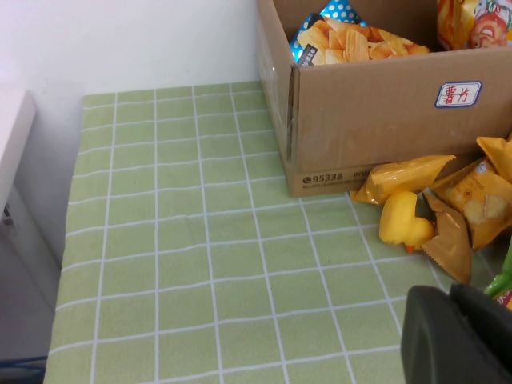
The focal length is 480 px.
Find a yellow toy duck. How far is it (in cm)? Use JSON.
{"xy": [401, 226], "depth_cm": 43.0}
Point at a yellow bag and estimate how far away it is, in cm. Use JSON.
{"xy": [414, 175], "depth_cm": 43.1}
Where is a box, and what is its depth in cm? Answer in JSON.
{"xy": [347, 118], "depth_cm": 41.7}
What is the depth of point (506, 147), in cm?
41.8
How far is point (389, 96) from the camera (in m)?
0.405
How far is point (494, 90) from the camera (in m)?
0.417
